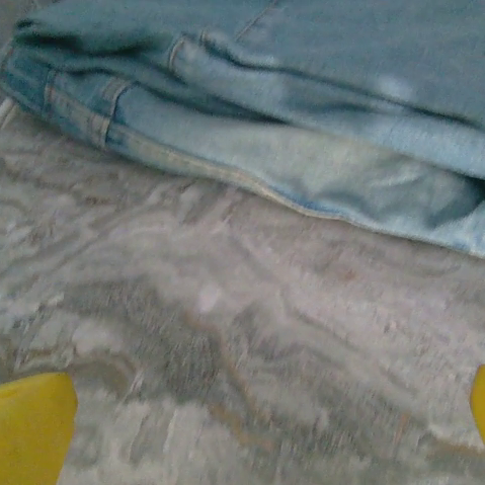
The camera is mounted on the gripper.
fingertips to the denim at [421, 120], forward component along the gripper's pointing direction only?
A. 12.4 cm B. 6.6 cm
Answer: A
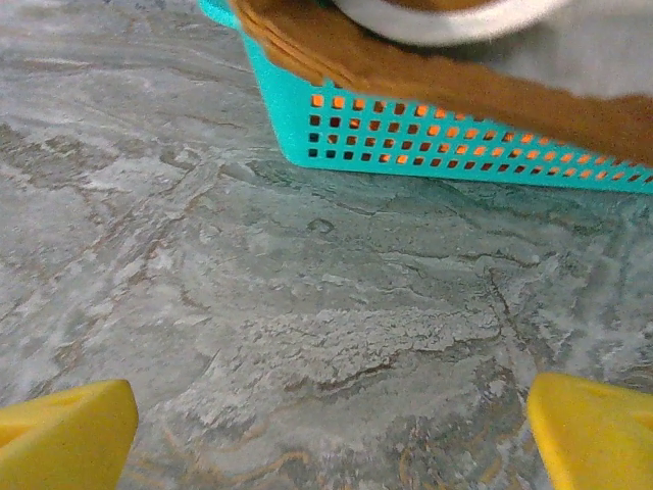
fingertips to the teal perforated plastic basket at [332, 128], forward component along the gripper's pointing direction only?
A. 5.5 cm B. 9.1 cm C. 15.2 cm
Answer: C
